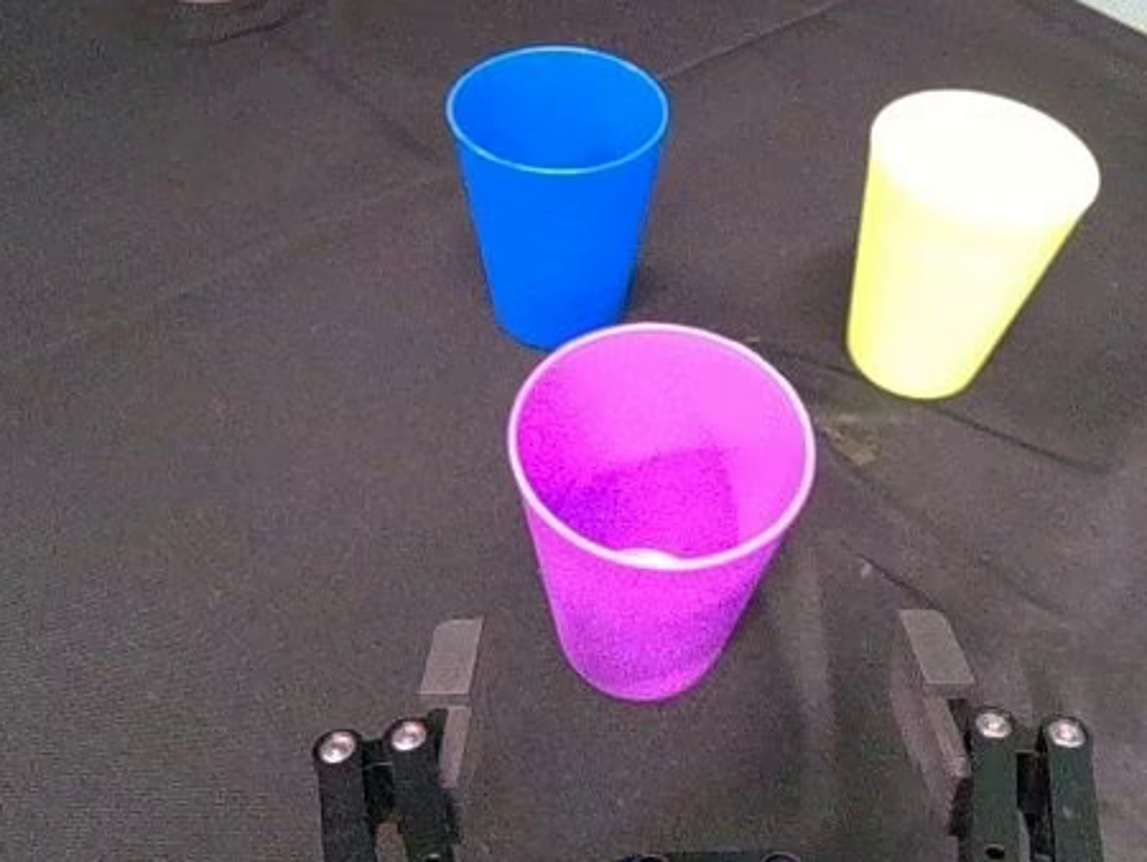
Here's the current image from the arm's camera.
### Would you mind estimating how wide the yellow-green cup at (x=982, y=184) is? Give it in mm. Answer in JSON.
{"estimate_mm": 54}

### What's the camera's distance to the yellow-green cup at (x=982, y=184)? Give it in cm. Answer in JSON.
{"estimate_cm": 31.2}

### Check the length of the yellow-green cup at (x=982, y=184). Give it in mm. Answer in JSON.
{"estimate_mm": 93}

